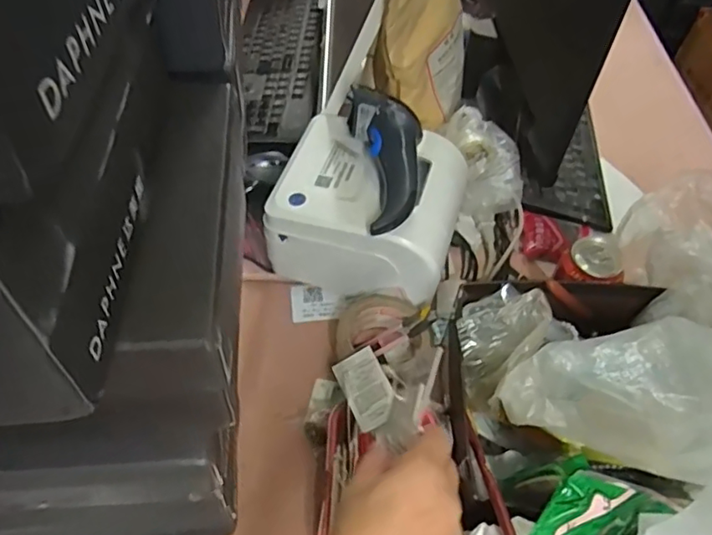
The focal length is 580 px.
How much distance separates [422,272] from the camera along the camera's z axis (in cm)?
60.1

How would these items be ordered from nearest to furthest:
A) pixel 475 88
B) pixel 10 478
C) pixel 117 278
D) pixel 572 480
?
1. pixel 117 278
2. pixel 10 478
3. pixel 572 480
4. pixel 475 88

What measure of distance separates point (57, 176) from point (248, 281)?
1.803 ft

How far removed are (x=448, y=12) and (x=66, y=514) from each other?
0.628 m

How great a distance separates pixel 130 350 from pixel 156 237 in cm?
5.5

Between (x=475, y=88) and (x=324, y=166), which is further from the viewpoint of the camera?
(x=475, y=88)

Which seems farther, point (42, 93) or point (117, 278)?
point (117, 278)

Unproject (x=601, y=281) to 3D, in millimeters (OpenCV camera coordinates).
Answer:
(247, 14, 579)

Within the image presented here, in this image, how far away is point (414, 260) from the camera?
59.2 cm

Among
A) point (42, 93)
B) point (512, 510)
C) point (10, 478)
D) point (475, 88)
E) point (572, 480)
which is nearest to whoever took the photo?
point (42, 93)

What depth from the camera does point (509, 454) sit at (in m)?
0.497

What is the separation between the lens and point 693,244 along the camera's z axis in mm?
530

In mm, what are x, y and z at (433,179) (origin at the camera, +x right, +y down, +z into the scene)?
(84, -95, 622)

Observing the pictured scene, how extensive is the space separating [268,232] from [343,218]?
8.8 cm

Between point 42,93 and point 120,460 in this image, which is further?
point 120,460

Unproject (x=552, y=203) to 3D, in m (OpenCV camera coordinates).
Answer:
(0.254, -0.083, 0.743)

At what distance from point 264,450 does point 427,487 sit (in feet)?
0.894

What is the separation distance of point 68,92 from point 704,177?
2.156 feet

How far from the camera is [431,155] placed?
2.116 ft

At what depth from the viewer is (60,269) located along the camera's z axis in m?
0.158

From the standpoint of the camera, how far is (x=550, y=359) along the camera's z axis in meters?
0.455

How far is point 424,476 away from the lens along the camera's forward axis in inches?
13.21

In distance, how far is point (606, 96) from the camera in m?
0.953
